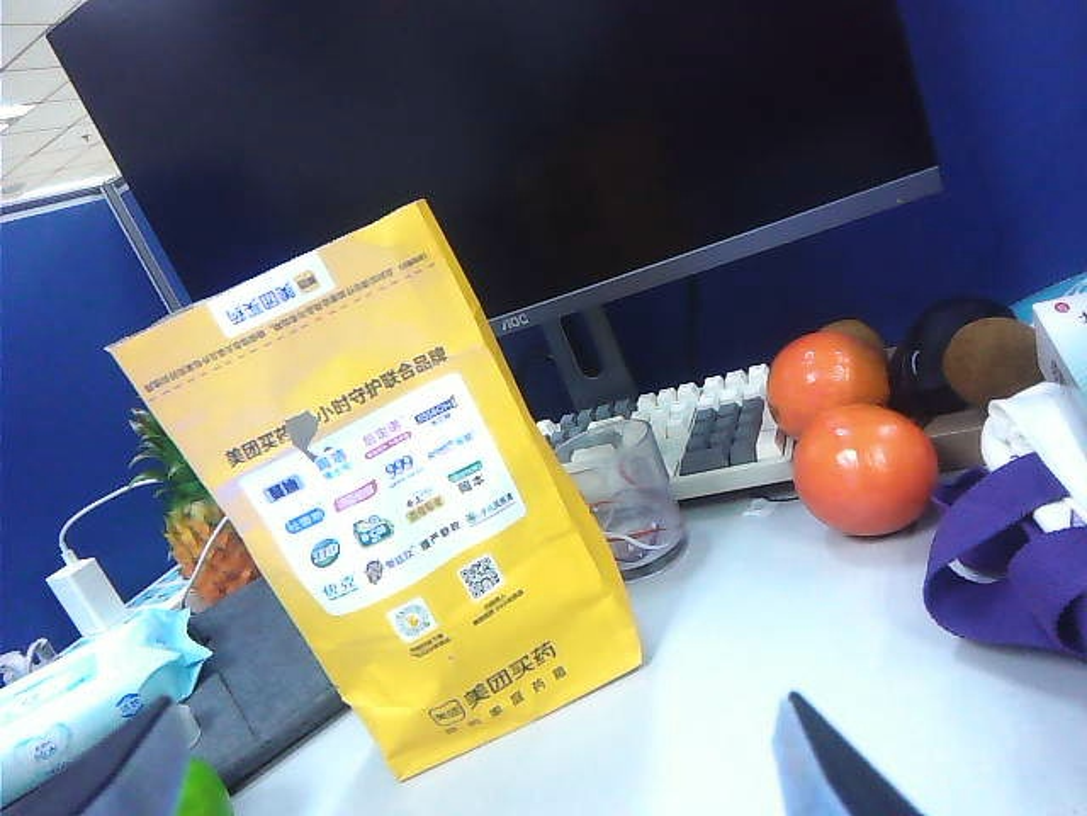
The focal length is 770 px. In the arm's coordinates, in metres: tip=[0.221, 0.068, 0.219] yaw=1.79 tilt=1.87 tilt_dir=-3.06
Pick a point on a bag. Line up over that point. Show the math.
Bag: at (382, 512)
Where the gripper would land: below the picture
Gap right in the picture ≈ -0.104 m
Gap up in the picture ≈ 0.275 m
Picture right, in the arm's axes = (cos(yaw), sin(yaw)) = (cos(1.79), sin(1.79)) = (-0.217, 0.976)
Picture up, in the arm's axes = (-sin(yaw), cos(yaw)) = (-0.976, -0.217)
Move = gap right · picture right + gap up · picture up = -0.104 · (-0.217, 0.976) + 0.275 · (-0.976, -0.217) = (-0.246, -0.161) m
Target = tip + move = (0.221, 0.068) + (-0.246, -0.161) = (-0.025, -0.093) m
Length of the move = √((-0.246)² + (-0.161)²) = 0.294 m
Lined up before the move (within 0.02 m)? 0.294 ≥ 0.02, so no
